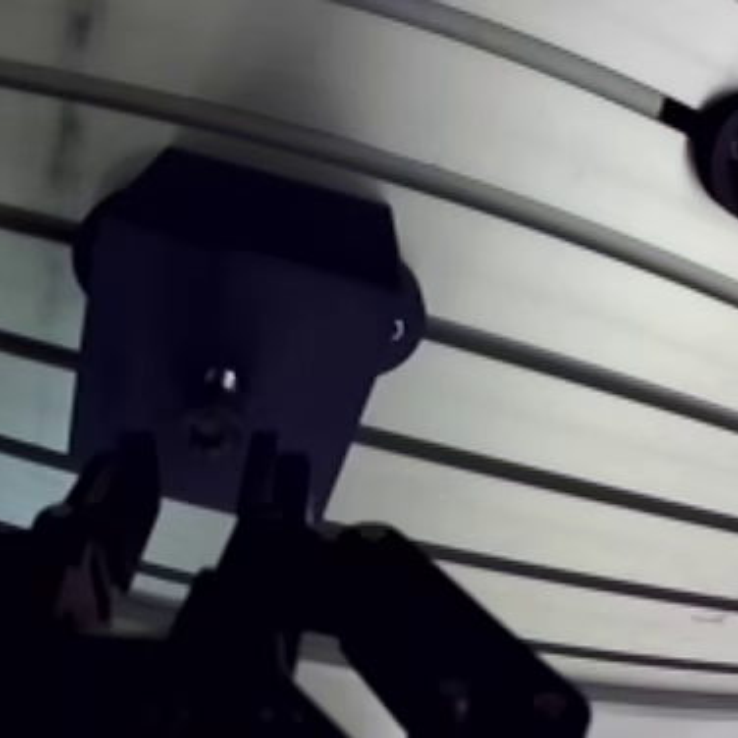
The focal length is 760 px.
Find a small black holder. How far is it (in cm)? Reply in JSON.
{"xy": [252, 287], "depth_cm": 17.5}
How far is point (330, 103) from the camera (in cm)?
21.7
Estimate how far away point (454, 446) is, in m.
0.284
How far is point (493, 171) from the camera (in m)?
0.228
